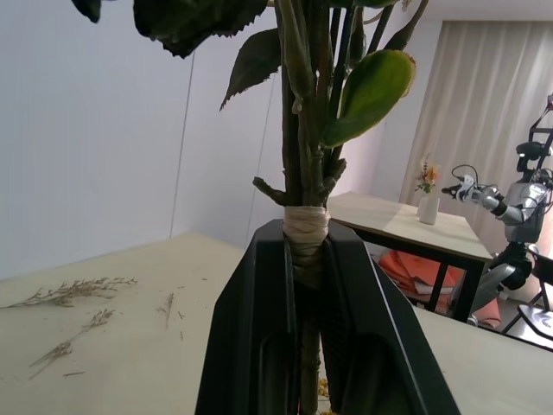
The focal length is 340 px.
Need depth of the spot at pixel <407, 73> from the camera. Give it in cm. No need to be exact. Around 7 cm.
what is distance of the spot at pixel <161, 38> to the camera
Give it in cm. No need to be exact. Around 9 cm.
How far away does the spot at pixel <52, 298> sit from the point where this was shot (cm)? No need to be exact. Around 45 cm.
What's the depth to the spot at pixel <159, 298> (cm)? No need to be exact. Around 50 cm.
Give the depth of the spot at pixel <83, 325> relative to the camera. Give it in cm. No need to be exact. Around 41 cm.
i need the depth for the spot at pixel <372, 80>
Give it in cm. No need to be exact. Around 7 cm.
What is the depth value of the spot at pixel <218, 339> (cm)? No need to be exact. Around 6 cm.
